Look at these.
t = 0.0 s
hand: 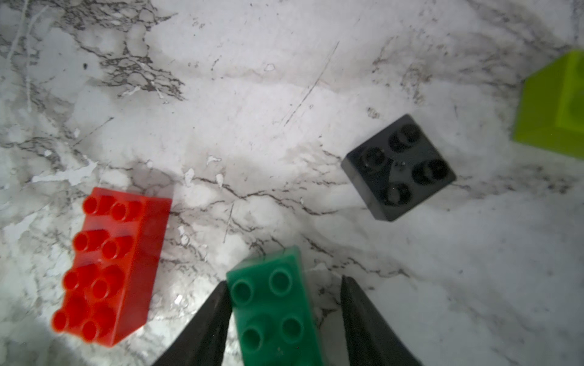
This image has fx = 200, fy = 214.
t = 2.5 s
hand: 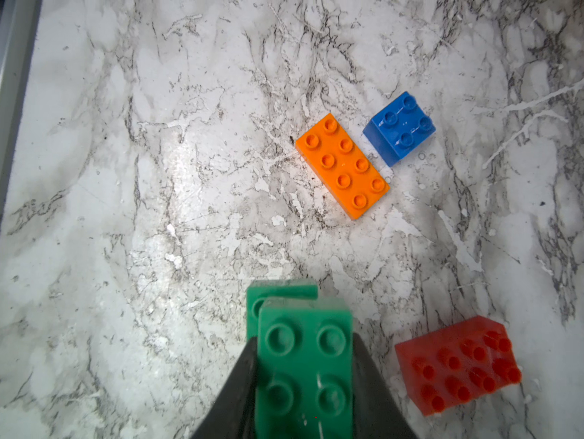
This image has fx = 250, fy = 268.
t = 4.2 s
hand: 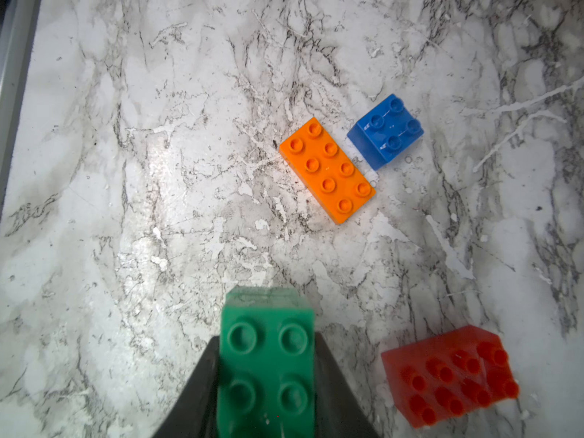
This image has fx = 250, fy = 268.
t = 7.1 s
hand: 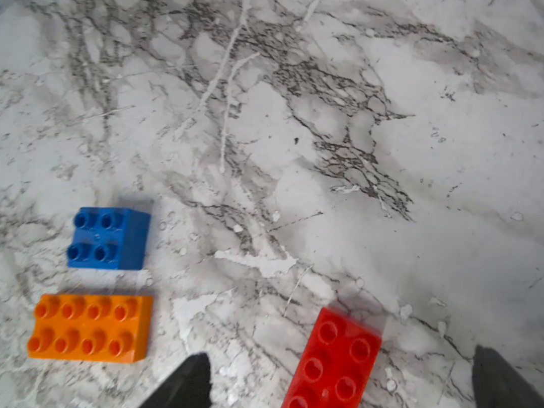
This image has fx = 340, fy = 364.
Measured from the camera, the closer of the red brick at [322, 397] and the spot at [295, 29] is the red brick at [322, 397].
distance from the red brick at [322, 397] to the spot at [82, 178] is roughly 19.7 cm
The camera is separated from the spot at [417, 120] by 18.4 cm.
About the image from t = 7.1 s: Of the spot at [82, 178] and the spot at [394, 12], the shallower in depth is the spot at [394, 12].
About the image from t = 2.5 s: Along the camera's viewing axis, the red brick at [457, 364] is 14.3 cm out.
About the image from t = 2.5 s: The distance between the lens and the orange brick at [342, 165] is 16.3 cm.
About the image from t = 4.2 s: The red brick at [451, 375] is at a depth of 15.2 cm.
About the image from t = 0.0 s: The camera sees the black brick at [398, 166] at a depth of 8.3 cm.
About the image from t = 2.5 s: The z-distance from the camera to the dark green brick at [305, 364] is 7.9 cm.
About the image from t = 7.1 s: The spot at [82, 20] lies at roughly 28.1 cm from the camera.
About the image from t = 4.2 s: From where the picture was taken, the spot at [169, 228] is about 15.8 cm away.
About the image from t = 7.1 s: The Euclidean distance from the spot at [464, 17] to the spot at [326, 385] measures 21.1 cm.
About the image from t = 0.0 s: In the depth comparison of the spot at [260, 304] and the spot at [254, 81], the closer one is the spot at [260, 304].
